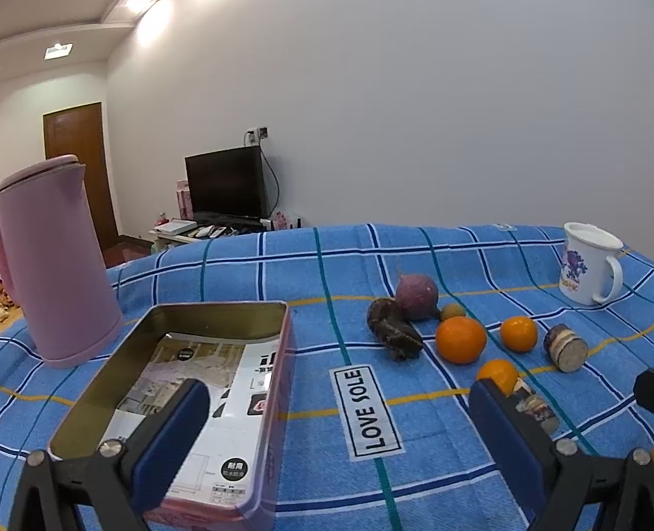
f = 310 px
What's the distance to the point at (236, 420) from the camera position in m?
about 0.21 m
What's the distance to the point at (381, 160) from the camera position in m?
about 1.43 m
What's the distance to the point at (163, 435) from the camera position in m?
about 0.07 m
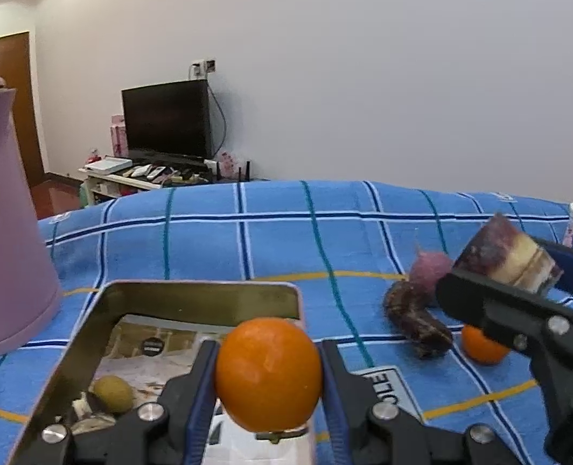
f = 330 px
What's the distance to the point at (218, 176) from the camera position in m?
about 1.59 m
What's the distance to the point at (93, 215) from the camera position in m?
about 0.34 m
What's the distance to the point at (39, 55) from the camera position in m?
about 2.67 m
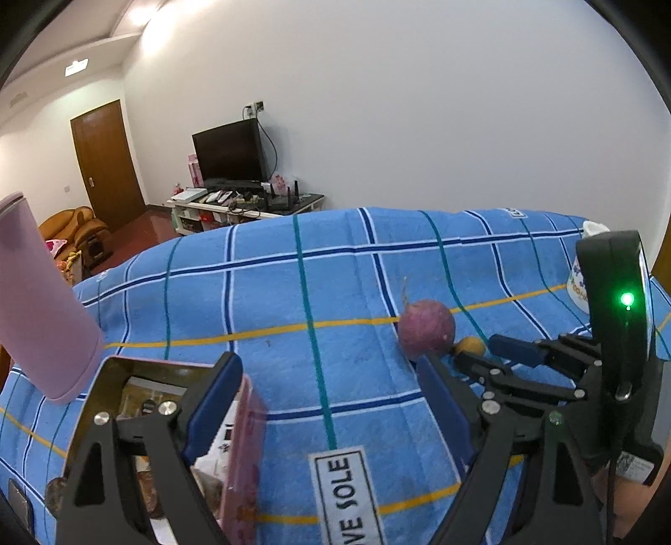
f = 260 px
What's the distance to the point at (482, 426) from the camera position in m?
about 0.06 m
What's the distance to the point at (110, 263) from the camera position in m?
about 2.12 m
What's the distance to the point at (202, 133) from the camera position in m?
about 1.52 m
